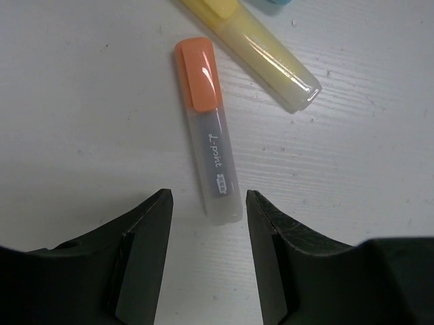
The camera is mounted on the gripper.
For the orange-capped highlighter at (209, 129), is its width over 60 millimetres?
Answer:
No
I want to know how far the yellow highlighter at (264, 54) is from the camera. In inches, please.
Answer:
6.5 inches
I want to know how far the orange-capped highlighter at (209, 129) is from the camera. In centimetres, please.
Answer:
16.8 centimetres
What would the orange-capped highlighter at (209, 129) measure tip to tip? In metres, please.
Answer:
0.119 metres
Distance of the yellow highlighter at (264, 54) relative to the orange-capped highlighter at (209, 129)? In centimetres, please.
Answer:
5.8 centimetres
